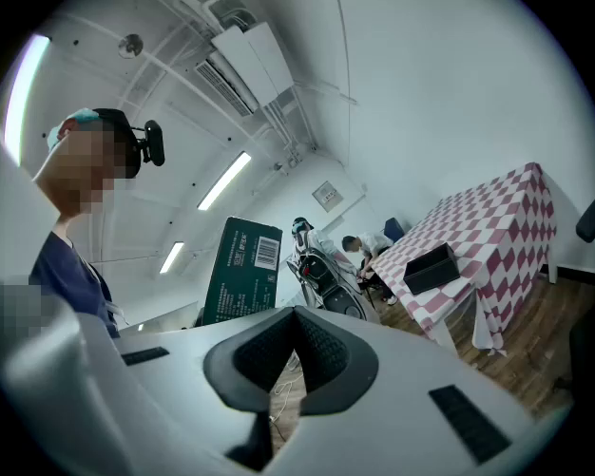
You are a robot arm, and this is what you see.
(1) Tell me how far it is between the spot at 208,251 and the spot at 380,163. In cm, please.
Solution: I get 453.3 cm.
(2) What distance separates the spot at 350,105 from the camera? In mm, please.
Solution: I'd estimate 1185 mm.
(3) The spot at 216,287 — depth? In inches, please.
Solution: About 5.9 in.
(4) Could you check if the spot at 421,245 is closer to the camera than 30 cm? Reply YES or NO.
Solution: NO
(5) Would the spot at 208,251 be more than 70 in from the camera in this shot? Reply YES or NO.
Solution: YES
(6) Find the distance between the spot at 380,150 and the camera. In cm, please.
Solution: Around 142.5 cm.
